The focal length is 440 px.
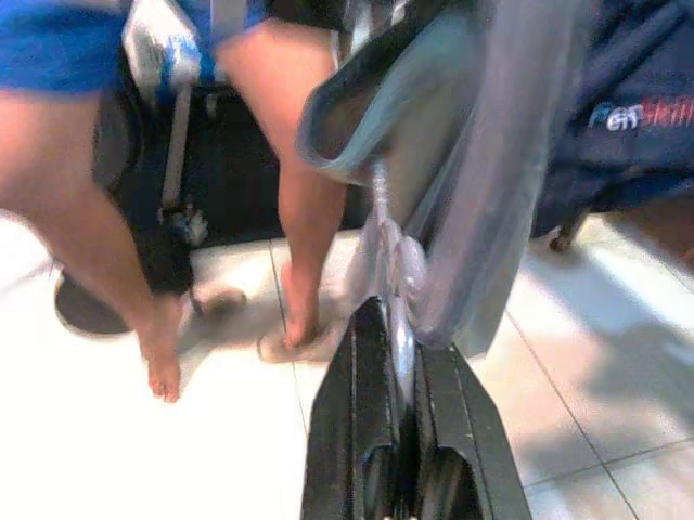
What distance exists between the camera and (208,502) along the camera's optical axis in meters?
0.718

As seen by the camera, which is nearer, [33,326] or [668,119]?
[668,119]

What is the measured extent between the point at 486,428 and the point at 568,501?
857 mm

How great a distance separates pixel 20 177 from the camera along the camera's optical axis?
1.635 feet

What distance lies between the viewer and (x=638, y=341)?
964mm

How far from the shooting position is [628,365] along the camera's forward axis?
3.018 feet

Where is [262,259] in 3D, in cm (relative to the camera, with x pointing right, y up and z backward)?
(-21.9, -1.2, -109.7)

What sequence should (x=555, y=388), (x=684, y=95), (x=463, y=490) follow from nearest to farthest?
(x=463, y=490), (x=684, y=95), (x=555, y=388)

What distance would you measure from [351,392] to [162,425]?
2.803 ft

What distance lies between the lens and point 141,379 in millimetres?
859

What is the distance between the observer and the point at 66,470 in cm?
74.2

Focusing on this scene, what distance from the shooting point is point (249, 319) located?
966mm

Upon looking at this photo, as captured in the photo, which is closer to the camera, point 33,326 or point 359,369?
point 359,369

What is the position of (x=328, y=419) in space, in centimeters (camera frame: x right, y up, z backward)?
(-0.4, -2.7, -7.1)

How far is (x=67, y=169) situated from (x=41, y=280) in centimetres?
64.5

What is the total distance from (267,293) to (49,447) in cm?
49.7

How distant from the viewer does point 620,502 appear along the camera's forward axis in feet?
2.445

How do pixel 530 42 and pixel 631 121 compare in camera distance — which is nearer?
pixel 530 42

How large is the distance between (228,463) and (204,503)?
69 mm

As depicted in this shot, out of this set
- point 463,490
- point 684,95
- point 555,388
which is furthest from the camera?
point 555,388

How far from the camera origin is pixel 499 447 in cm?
6.7

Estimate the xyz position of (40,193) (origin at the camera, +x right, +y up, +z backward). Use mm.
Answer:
(-378, 75, -524)

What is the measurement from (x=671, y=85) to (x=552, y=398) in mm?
705
